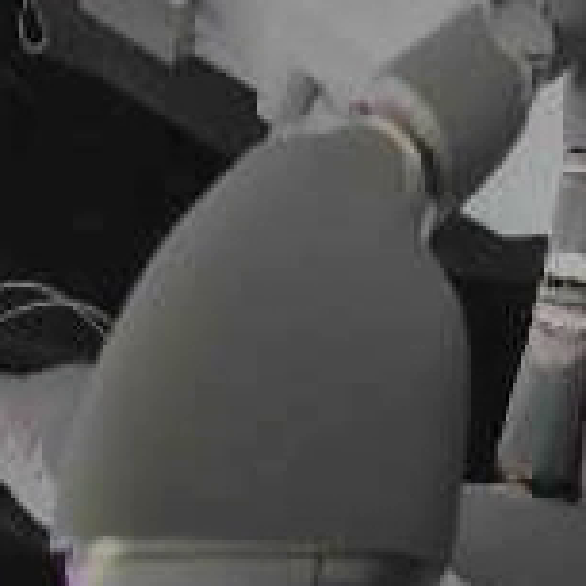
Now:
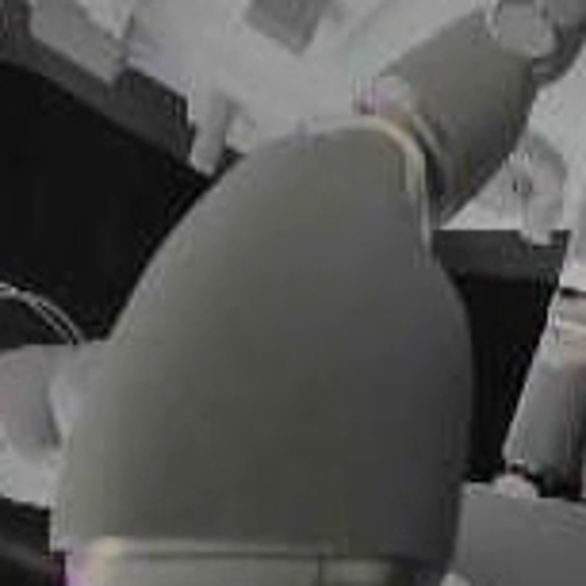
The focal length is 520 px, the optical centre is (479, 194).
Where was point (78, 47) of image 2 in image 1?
[136, 26]
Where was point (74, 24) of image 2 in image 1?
out of view
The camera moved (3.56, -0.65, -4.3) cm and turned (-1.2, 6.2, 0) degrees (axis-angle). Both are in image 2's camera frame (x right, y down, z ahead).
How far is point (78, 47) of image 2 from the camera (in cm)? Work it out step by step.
Match in image 1: (136, 26)
Lens distortion: too large to triangulate
Estimated depth ≈ 24.3 cm
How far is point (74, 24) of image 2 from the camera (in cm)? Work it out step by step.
Match in image 1: out of view, so can't triangulate
Estimated depth ≈ 23.8 cm
